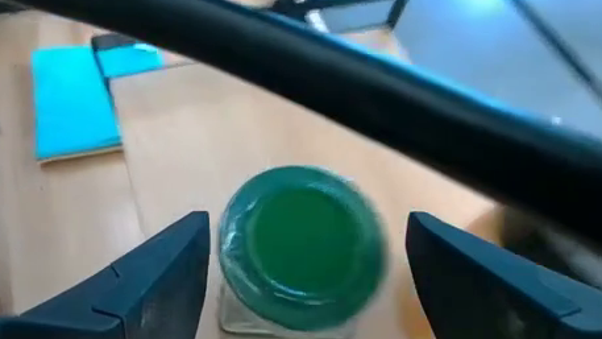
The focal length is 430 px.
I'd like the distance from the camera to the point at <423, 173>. 10.1in
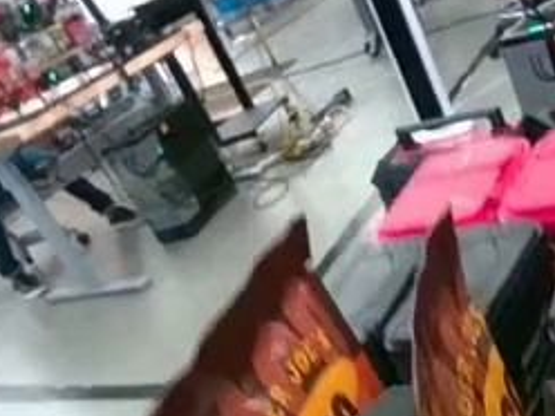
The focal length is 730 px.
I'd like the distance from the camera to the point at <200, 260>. 132.6in
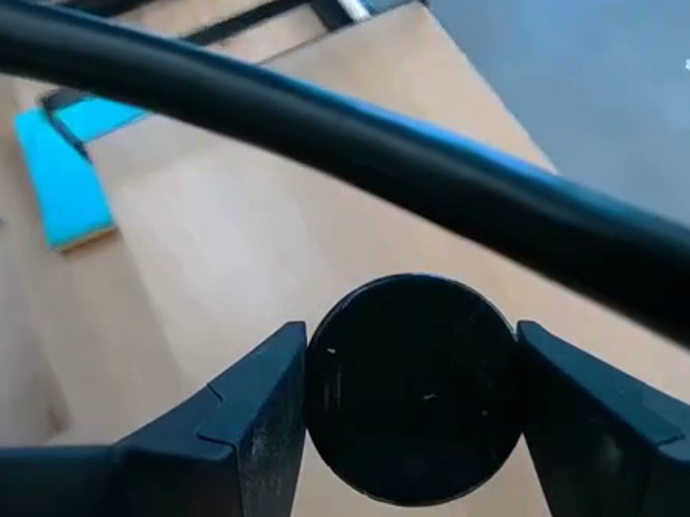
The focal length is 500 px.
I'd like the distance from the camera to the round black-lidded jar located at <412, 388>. 3.8in
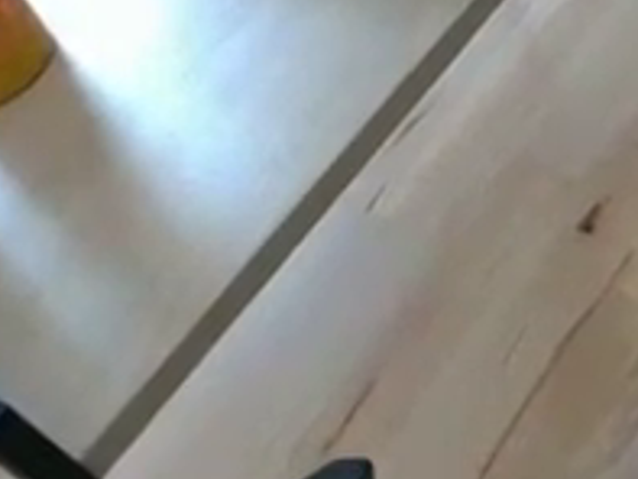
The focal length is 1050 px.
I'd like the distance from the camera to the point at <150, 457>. 18.2in
